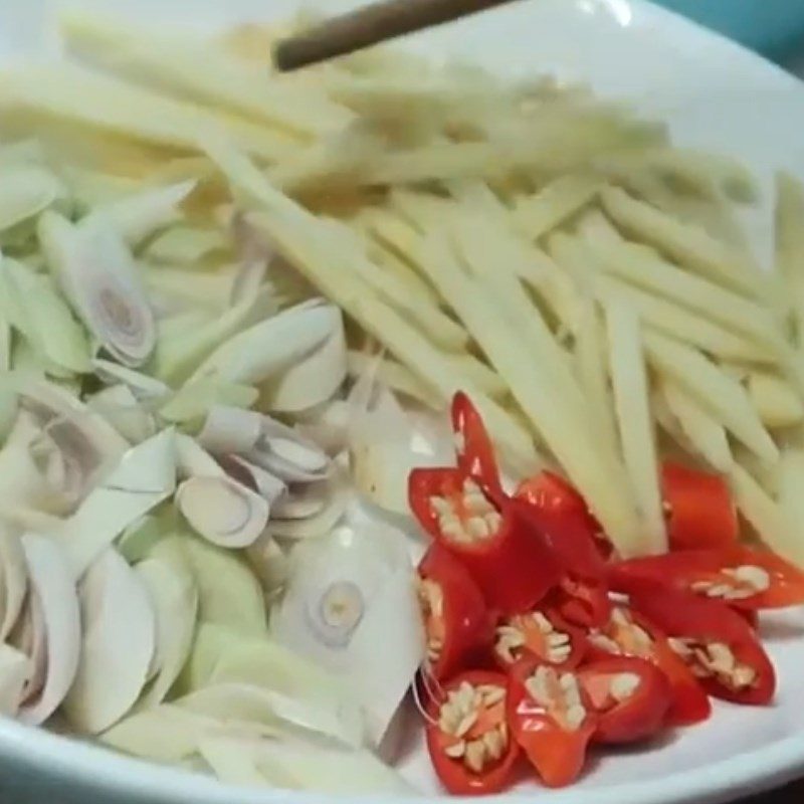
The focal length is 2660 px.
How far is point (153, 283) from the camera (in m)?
0.454
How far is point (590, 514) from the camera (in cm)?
43.3
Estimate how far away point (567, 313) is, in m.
0.453
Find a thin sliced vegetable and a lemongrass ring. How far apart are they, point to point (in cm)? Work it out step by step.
Thin sliced vegetable: pixel (636, 425), depth ~ 44.0 cm
Lemongrass ring: pixel (222, 511), depth ~ 40.9 cm
Offset in the image plane ~ 6.8 cm
Depth offset = 44.0 - 40.9 = 3.1 cm
Total distance = sqrt(offset in the image plane**2 + depth offset**2) = sqrt(6.8**2 + 3.1**2) = 7.5 cm
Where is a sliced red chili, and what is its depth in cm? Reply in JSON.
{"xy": [709, 642], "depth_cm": 40.9}
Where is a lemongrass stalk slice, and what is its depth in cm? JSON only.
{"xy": [356, 615], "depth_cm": 40.9}
